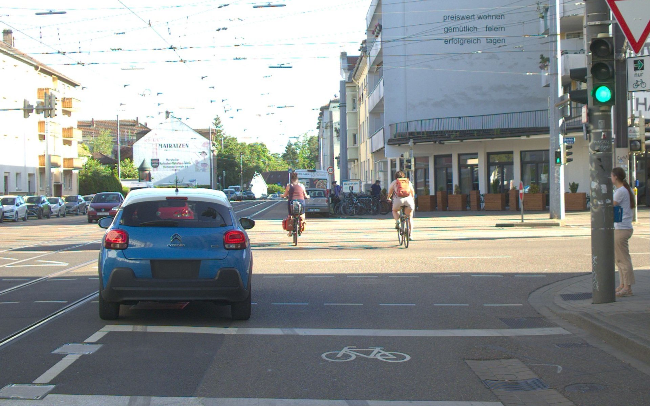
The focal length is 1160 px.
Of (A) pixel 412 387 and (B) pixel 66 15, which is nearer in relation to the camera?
(A) pixel 412 387

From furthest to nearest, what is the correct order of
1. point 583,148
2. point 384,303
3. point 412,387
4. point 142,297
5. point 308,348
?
1. point 583,148
2. point 384,303
3. point 142,297
4. point 308,348
5. point 412,387

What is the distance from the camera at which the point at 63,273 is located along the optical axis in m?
20.6

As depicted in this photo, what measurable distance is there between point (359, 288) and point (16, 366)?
778cm

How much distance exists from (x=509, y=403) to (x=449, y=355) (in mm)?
2222

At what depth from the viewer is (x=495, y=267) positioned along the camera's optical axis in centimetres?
2071

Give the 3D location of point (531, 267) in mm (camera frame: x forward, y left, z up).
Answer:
(20705, -3718, -1210)

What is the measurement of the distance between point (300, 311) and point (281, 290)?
8.80 ft

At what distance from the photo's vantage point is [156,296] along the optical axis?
1214cm

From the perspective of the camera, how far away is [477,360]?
35.1 ft

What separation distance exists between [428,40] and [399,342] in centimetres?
5380

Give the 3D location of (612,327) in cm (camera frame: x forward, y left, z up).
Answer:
(1172, -293, -129)

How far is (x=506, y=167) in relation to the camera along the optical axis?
2415 inches

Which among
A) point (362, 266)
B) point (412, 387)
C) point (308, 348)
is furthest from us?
point (362, 266)

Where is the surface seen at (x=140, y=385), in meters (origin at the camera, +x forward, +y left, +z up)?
(9.08, 1.43, -1.45)

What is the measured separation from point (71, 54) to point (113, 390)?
962 inches

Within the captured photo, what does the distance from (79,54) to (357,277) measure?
1595 centimetres

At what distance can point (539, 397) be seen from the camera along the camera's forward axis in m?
9.00

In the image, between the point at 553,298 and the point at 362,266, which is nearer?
the point at 553,298

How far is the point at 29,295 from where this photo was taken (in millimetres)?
16292

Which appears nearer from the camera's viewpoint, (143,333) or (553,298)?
(143,333)

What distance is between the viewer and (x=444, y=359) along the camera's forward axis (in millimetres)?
10676

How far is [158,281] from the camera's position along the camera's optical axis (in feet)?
40.0
